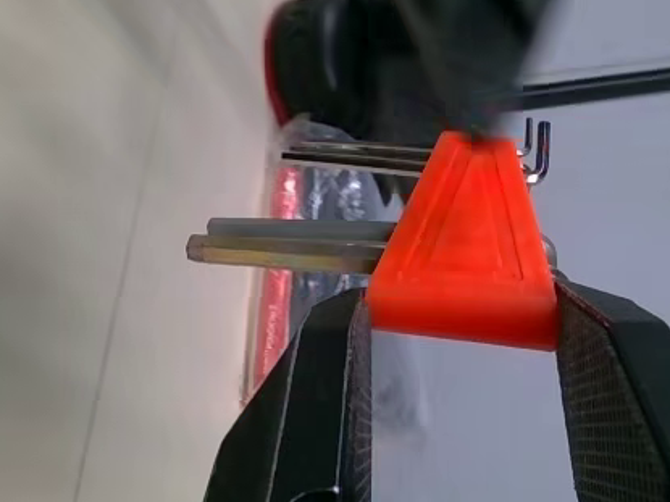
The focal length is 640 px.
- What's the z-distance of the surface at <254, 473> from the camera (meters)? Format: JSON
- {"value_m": 0.063}
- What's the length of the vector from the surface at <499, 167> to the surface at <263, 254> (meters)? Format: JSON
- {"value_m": 0.046}
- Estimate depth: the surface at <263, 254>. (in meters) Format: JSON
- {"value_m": 0.118}
